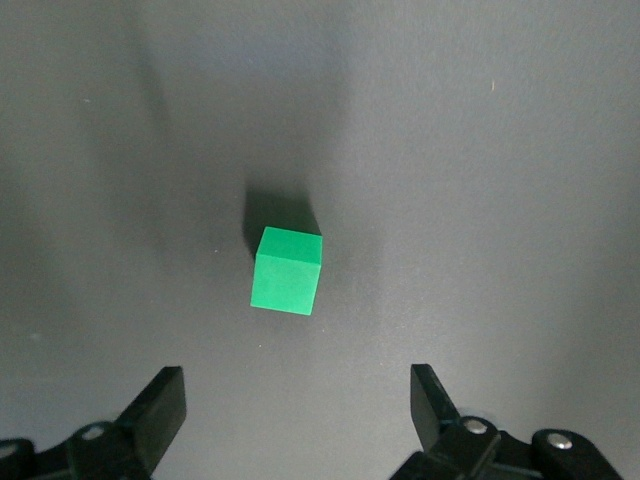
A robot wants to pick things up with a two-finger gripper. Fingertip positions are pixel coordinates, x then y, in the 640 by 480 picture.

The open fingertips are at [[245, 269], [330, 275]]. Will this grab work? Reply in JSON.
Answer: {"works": true}

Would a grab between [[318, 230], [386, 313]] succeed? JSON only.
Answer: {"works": false, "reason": "slips"}

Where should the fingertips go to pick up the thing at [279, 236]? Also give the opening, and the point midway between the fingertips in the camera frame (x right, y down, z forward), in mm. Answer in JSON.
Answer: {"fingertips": [[240, 255], [335, 270]], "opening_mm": 57, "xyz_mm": [-20, 11, 229]}

